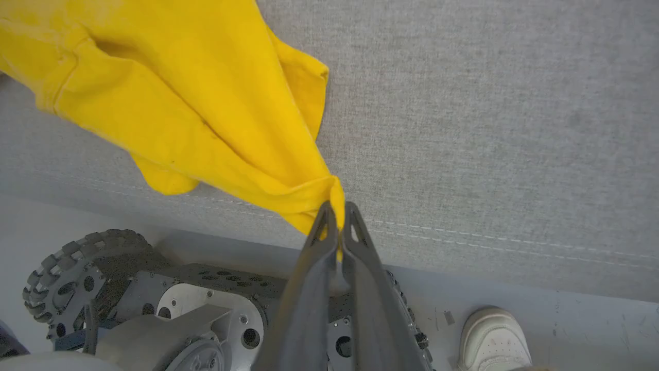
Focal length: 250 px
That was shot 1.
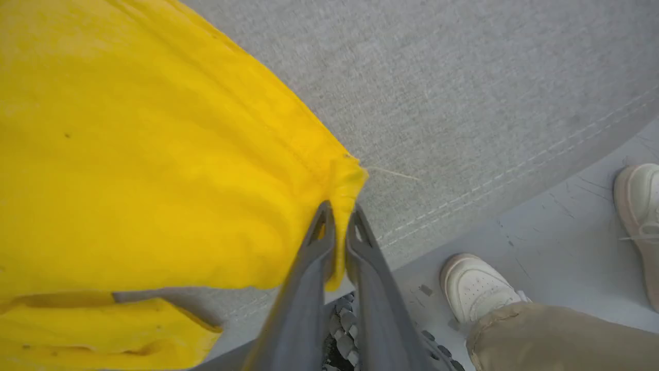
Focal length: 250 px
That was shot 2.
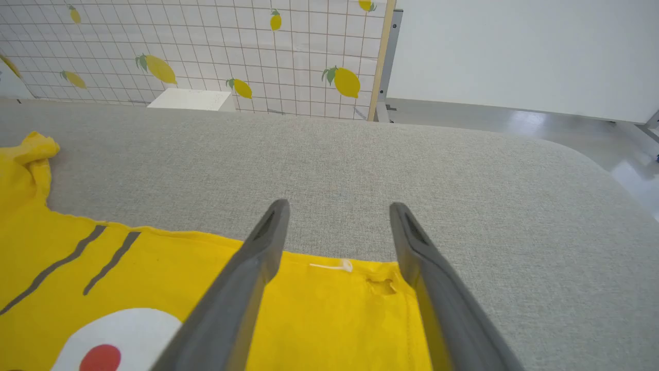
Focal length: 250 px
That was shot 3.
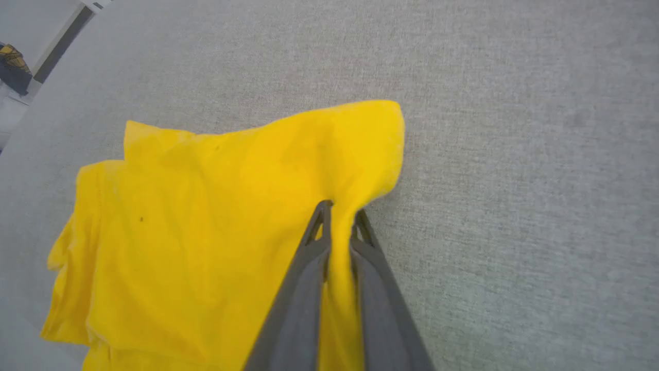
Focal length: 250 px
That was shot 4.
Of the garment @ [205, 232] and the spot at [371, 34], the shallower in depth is the garment @ [205, 232].
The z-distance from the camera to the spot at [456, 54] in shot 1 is 11.3 centimetres.
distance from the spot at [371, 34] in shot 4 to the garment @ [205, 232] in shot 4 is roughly 16.9 centimetres
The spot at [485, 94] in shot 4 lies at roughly 13.9 centimetres from the camera.
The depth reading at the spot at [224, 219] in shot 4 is 13.1 centimetres.
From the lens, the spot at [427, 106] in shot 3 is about 100.1 centimetres away.
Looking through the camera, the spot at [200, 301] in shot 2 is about 14.4 centimetres away.
